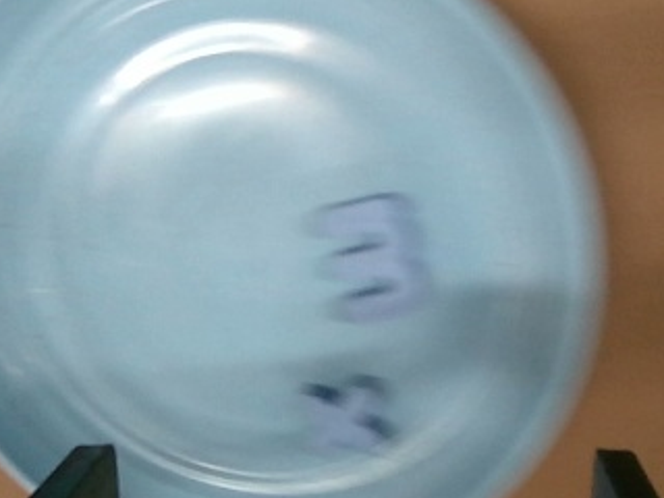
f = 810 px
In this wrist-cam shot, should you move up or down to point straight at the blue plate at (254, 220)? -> up
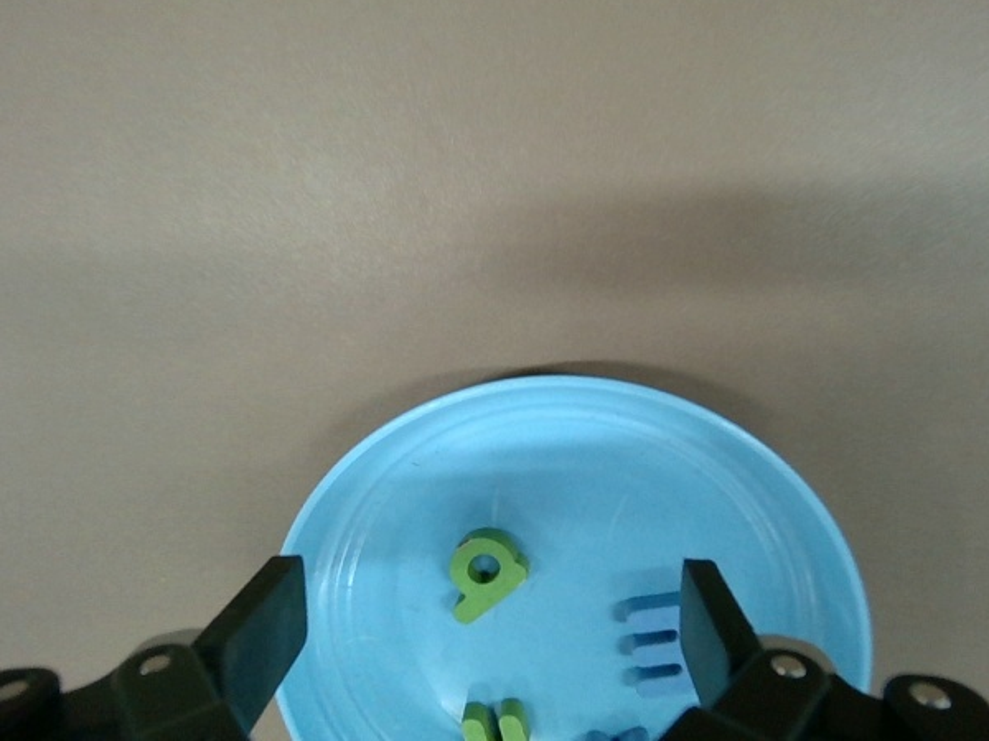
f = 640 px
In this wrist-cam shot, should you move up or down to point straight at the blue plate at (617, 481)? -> up
